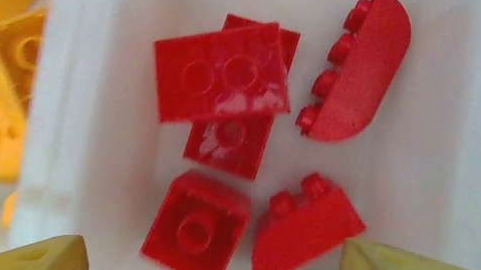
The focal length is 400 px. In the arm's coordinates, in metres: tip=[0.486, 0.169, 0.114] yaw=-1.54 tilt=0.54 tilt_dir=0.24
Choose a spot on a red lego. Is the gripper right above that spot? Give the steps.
Red lego: at (201, 221)
Spot straight below the gripper: (231, 216)
Error right in the picture: about -0.011 m
Error up in the picture: about -0.002 m
Picture right, in the arm's axes = (cos(yaw), sin(yaw)) = (cos(-1.54), sin(-1.54)) = (0.031, -1.000)
Picture up, in the arm's axes = (-sin(yaw), cos(yaw)) = (1.000, 0.031)
Move = error right * picture right + error up * picture up = -0.011 * (0.031, -1.000) + (-0.002) * (1.000, 0.031) = (-0.002, 0.011) m
Target = tip + move = (0.486, 0.169) + (-0.002, 0.011) = (0.484, 0.180) m
Length of the move = sqrt((-0.002)^2 + 0.011^2) = 0.011 m
Lined up (within 0.02 m)? 0.011 < 0.02, so yes
